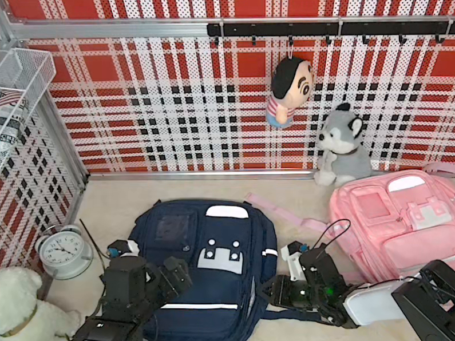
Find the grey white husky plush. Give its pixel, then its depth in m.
(342, 160), 1.128 m
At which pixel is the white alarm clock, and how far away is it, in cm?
(66, 252), 101.9 cm
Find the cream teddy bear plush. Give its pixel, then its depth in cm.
(6, 306), 77.2 cm
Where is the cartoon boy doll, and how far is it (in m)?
(292, 78), 0.919 m
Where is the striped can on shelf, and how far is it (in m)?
(4, 115), 0.766 m
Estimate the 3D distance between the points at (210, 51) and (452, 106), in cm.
64.5
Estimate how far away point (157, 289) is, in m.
0.763
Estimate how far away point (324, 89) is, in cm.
108.7
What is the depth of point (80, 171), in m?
1.234
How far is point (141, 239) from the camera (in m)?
1.043
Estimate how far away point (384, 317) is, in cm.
66.8
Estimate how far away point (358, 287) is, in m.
0.767
